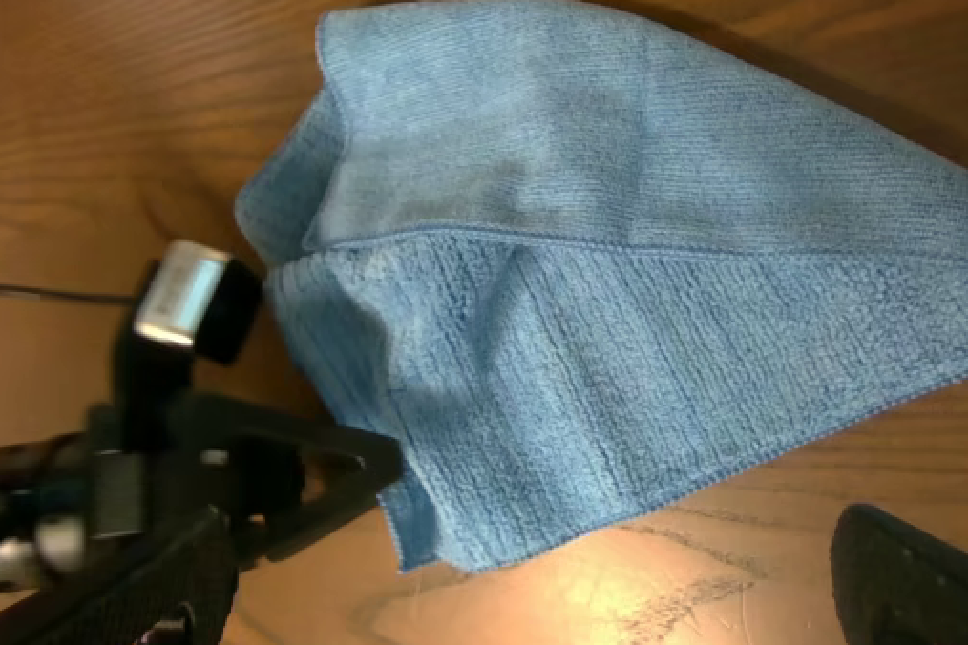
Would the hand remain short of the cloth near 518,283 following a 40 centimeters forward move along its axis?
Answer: nope
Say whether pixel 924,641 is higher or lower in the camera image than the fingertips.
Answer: lower
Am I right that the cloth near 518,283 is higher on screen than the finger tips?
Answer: yep
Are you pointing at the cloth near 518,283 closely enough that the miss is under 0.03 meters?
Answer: yep
